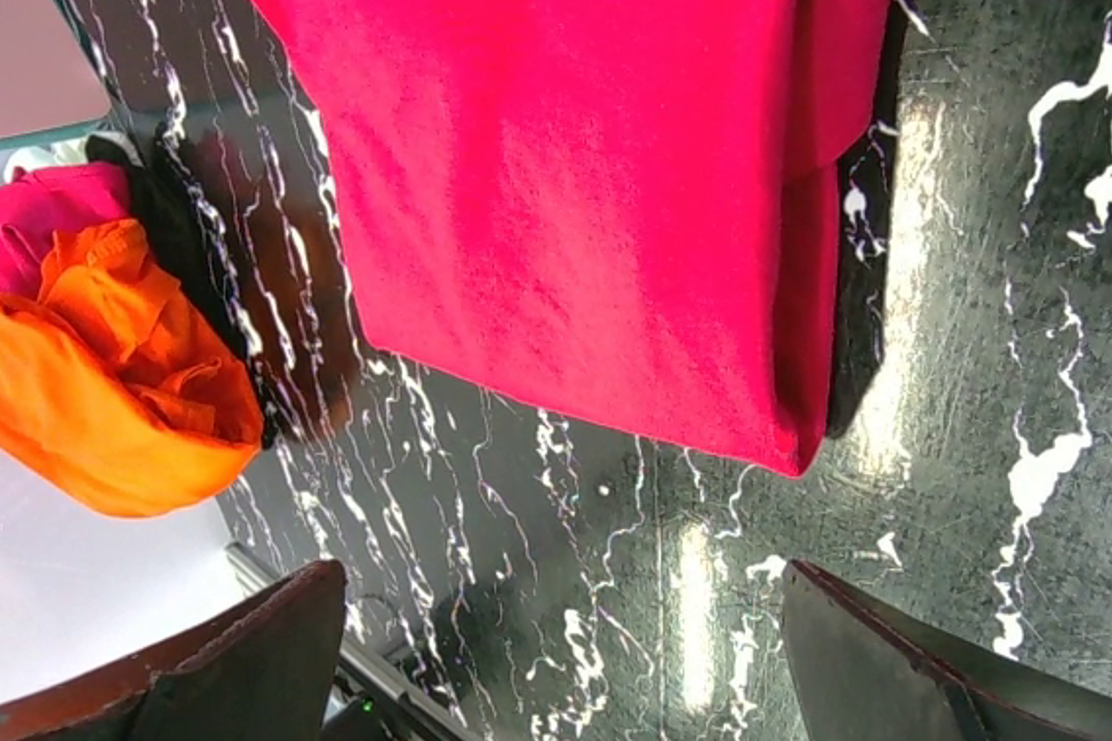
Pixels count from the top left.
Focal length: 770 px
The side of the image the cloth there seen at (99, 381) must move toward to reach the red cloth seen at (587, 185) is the right.
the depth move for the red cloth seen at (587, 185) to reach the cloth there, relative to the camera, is farther
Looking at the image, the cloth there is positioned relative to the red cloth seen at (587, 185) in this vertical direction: down.
